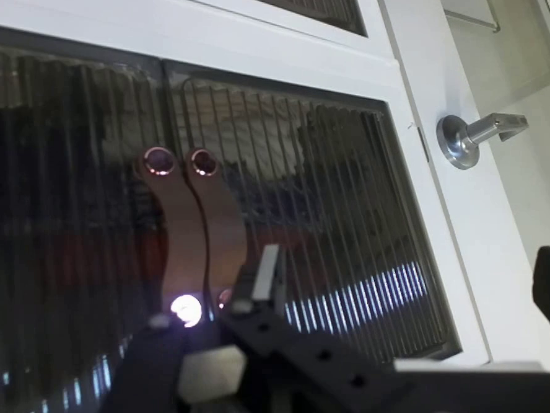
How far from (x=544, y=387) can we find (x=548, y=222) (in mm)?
1272

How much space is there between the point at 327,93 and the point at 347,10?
9.6 centimetres

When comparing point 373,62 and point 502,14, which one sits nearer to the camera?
point 373,62

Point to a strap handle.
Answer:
(222, 217)

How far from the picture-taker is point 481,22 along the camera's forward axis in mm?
1114

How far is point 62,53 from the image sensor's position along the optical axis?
25.0 cm

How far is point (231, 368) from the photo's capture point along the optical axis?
0.377ft

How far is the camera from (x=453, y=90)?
721mm

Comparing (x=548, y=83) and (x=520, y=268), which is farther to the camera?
(x=548, y=83)

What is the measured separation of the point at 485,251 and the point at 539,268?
53.4 centimetres

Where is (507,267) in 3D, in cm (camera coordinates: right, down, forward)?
(35.1, 9.2, 65.3)

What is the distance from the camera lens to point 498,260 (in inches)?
25.41

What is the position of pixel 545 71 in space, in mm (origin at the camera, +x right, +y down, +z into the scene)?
(730, -366, 1162)

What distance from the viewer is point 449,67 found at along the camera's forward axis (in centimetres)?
74.0

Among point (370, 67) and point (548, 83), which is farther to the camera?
point (548, 83)

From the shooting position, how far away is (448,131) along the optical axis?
2.193 feet

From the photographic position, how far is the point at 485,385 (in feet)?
0.287

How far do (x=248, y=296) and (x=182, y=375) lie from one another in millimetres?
30
